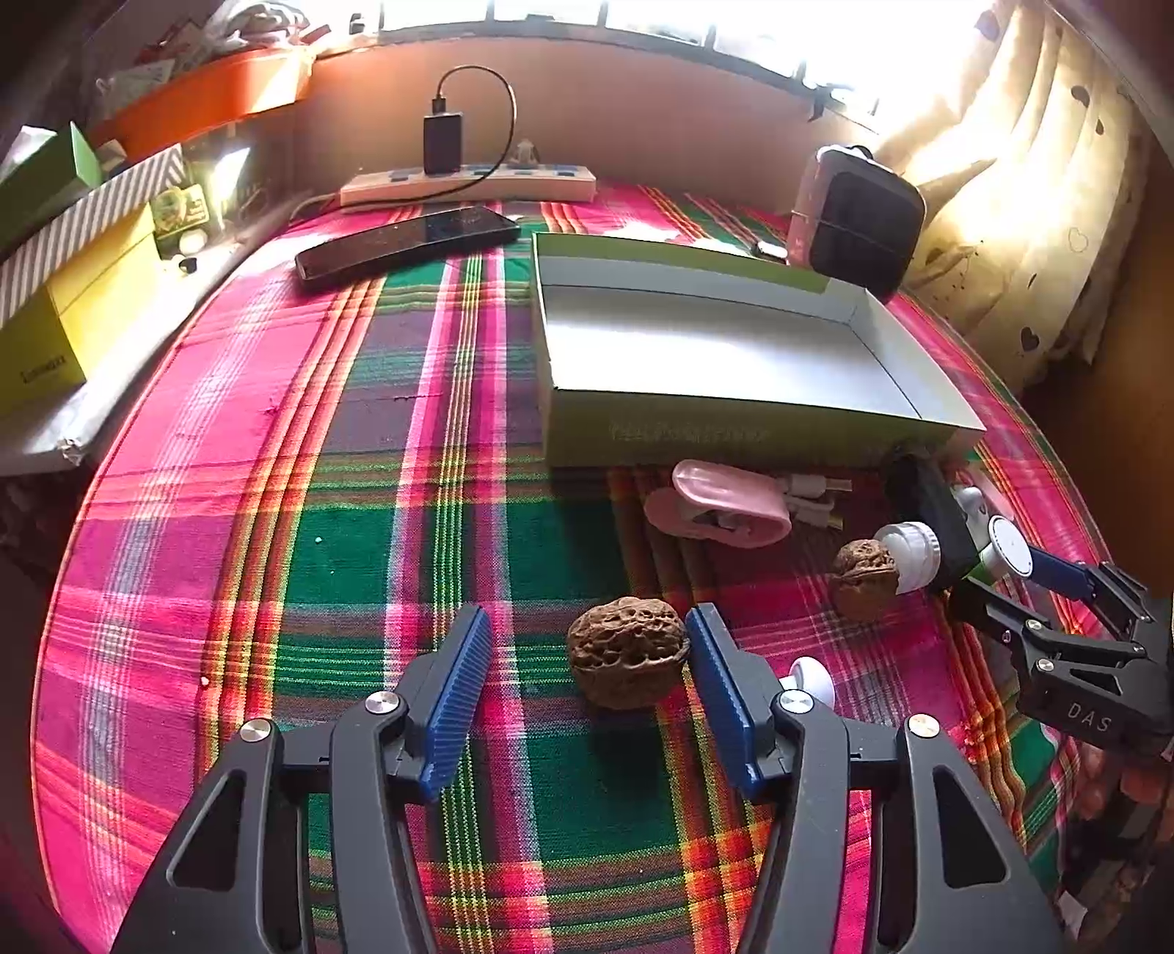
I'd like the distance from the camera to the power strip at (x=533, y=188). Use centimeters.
It's about 36.0 centimeters away.
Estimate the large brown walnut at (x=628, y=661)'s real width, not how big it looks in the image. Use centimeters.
Just about 3.0 centimeters.
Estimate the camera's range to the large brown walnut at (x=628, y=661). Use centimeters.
10.3 centimeters, roughly.
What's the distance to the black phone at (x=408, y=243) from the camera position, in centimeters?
25.3 centimeters or so.
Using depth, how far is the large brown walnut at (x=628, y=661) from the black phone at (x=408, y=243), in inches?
The distance is about 11.4 inches.
